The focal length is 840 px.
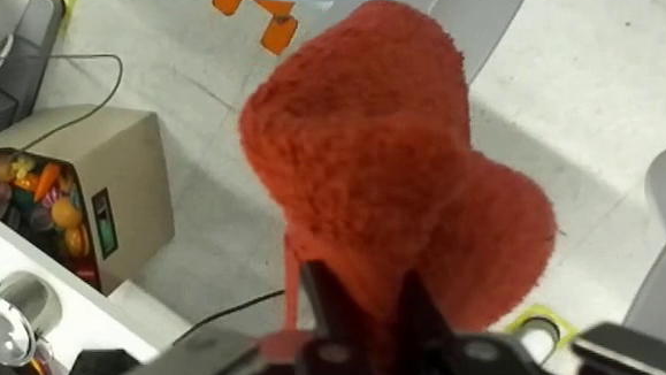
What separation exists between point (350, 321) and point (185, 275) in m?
1.64

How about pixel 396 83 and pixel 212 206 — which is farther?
pixel 212 206

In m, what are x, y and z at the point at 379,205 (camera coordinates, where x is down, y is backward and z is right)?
(0.003, -0.158, 0.008)

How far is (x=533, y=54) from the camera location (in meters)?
1.35

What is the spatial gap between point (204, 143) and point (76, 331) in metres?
0.66

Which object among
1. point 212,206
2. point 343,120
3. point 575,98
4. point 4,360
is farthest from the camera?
point 212,206

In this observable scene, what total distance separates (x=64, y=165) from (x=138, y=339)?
51.8 cm

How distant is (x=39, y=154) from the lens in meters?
1.41

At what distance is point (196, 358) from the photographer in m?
0.12

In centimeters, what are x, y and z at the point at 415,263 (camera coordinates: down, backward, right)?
(1.4, -16.1, 1.5)

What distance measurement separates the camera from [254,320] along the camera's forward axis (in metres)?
1.72

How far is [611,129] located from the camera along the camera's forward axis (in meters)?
1.35

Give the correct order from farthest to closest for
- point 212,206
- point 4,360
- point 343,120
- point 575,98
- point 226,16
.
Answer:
point 212,206 > point 226,16 > point 575,98 > point 4,360 > point 343,120

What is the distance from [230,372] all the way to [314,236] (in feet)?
0.17

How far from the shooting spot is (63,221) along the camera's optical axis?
4.872 ft

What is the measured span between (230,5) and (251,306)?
1.984 ft

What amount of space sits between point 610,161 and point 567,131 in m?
0.08

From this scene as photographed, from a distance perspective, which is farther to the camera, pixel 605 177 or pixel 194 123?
pixel 194 123

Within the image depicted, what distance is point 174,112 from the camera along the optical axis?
1.60m

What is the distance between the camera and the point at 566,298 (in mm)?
1474

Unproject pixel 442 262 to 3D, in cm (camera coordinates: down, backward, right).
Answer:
(1.5, -17.0, 2.1)

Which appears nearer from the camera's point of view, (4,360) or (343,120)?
(343,120)

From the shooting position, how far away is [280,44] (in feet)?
4.85
